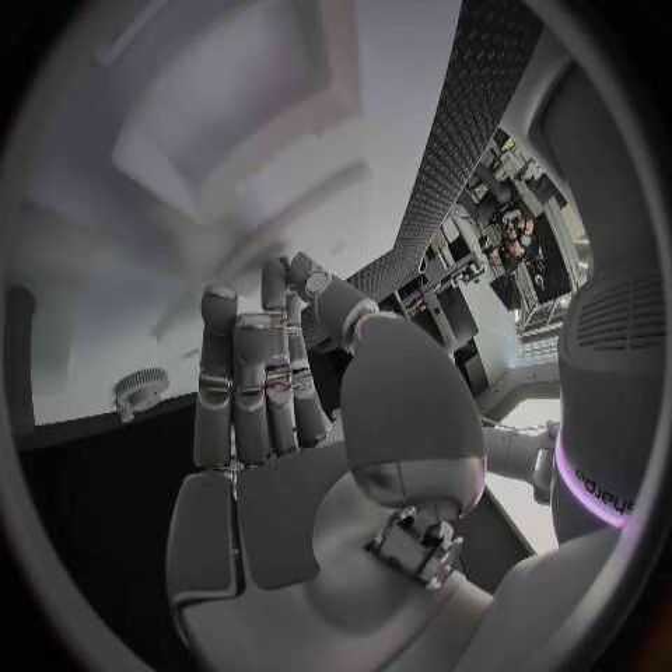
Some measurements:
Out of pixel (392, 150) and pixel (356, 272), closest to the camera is pixel (392, 150).
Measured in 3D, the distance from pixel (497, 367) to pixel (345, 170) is 411.1cm.
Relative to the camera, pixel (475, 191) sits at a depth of 166.8cm.
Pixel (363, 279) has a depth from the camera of 31.4cm.
